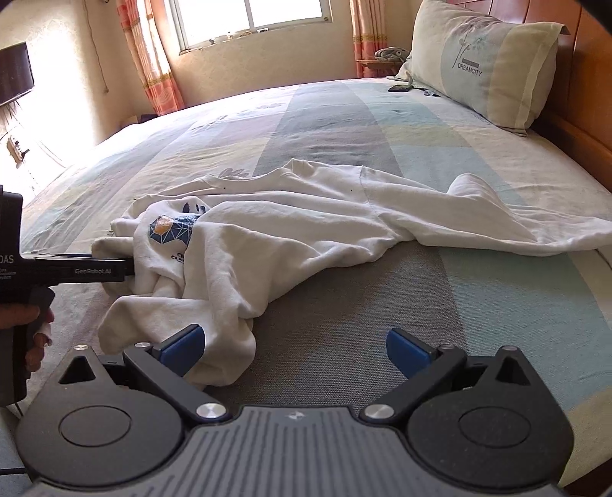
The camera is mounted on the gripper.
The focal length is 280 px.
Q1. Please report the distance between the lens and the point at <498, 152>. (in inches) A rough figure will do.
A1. 16 inches.

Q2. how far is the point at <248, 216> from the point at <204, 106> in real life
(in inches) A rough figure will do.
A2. 52 inches.

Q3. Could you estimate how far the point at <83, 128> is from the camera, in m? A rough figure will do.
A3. 1.69 meters.

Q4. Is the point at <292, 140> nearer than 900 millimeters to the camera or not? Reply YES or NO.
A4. YES.

